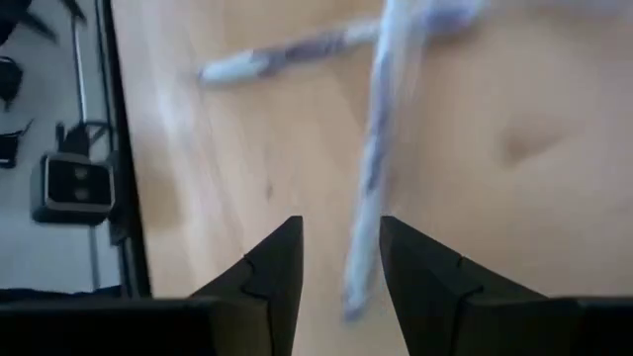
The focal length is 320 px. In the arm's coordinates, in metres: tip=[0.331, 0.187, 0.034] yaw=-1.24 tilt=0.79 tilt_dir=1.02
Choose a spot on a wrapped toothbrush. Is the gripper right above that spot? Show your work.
Wrapped toothbrush: at (375, 148)
Spot straight below the gripper: (387, 233)
Offset right in the picture: about -0.004 m
Offset up in the picture: about 0.038 m
Picture right, in the arm's axes = (cos(yaw), sin(yaw)) = (cos(-1.24), sin(-1.24)) = (0.325, -0.946)
Picture up, in the arm's axes = (-sin(yaw), cos(yaw)) = (0.946, 0.325)
Move = offset right * picture right + offset up * picture up = -0.004 * (0.325, -0.946) + 0.038 * (0.946, 0.325) = (0.035, 0.016) m
New position = tip + move = (0.331, 0.187) + (0.035, 0.016) = (0.366, 0.203) m
Distance to move = sqrt(0.035^2 + 0.016^2) = 0.038 m
Lined up (within 0.02 m)? 0.038 >= 0.02, so no
